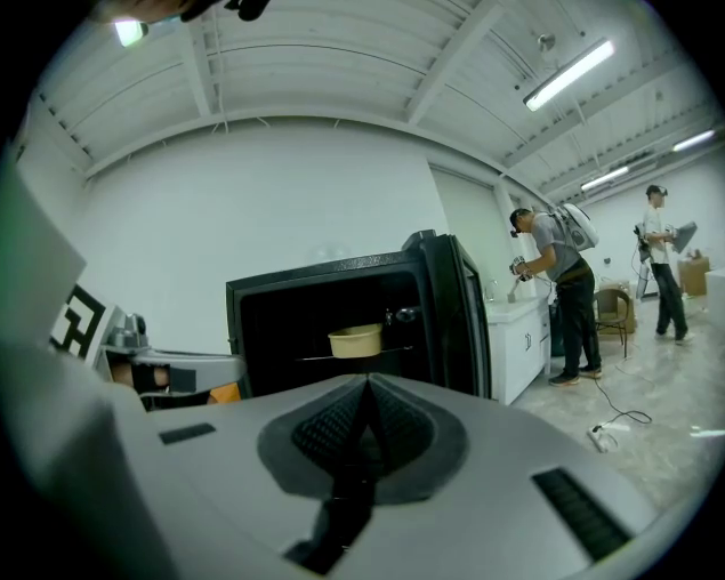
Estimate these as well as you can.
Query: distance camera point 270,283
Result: It's roughly 26.7 cm from the lens.
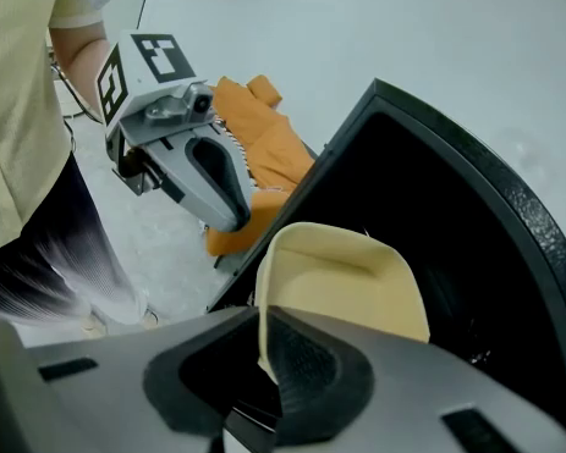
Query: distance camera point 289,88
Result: It's roughly 109.8 cm from the lens.
